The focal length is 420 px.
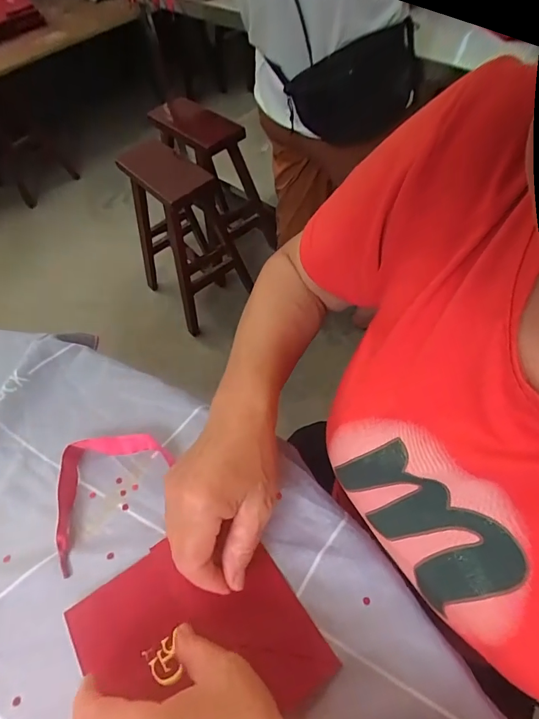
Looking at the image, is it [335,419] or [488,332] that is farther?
[335,419]

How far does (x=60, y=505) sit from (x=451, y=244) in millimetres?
351

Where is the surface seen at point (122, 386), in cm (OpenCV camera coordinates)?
(-14.7, 2.7, 42.2)

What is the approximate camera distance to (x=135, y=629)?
11.44 inches

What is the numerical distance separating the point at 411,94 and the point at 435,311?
32.75 inches

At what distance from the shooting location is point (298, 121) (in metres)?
0.913

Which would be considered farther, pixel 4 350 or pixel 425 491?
pixel 4 350

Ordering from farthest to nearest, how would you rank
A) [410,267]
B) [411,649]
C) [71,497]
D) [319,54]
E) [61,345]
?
[319,54] > [61,345] > [71,497] > [411,649] > [410,267]

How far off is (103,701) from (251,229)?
1.684 m

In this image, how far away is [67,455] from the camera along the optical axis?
0.367 metres

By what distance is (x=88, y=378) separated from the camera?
434 mm

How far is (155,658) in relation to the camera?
0.914ft

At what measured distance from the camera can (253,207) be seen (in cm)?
173.9

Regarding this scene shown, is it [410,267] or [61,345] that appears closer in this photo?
[410,267]

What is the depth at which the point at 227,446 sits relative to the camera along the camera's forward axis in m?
0.289

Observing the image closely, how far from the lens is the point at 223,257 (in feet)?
5.047

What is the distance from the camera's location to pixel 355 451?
12.05 inches

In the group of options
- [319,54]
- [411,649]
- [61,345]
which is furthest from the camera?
[319,54]

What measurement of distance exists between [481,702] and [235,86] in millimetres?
2369

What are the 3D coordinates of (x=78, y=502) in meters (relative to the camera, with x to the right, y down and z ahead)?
(-0.162, 0.121, 0.357)

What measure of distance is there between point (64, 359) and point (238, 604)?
0.974 feet

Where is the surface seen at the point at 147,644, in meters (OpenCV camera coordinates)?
(-0.083, 0.193, 0.284)

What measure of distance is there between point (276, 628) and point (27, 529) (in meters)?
0.216
